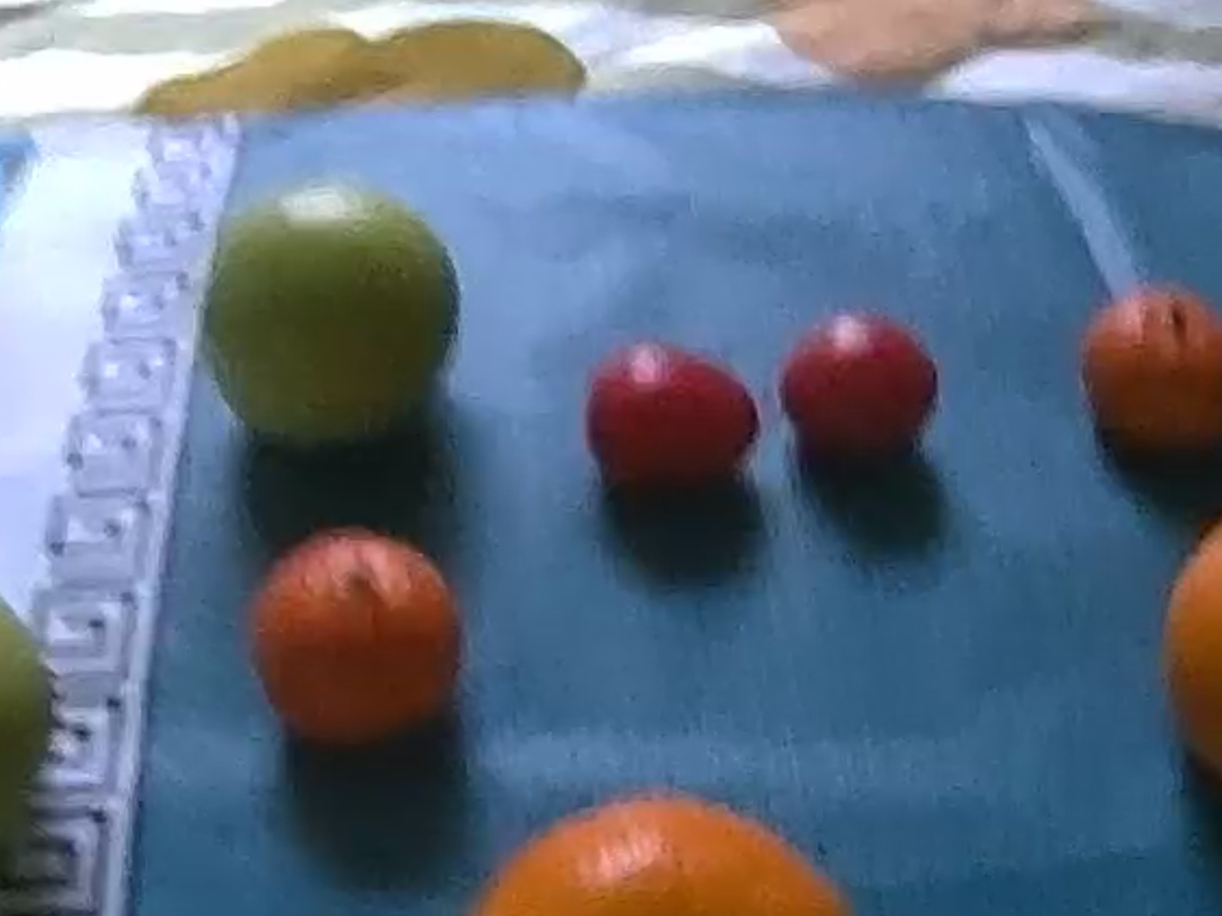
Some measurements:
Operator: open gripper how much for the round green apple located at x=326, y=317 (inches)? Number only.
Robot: 2.0
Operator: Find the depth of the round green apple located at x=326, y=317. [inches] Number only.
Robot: 9.9
